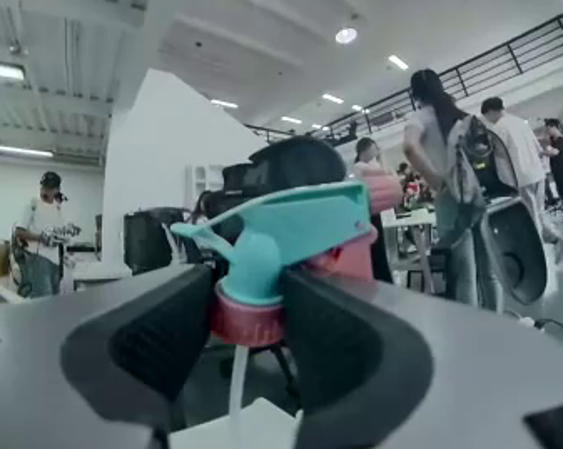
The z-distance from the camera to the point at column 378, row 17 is 4337 millimeters.
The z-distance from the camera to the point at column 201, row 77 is 5225 millimeters.
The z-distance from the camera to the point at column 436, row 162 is 1102 millimeters.
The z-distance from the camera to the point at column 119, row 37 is 1585 millimeters.
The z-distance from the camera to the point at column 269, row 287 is 111 millimeters.
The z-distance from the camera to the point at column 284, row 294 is 115 millimeters.
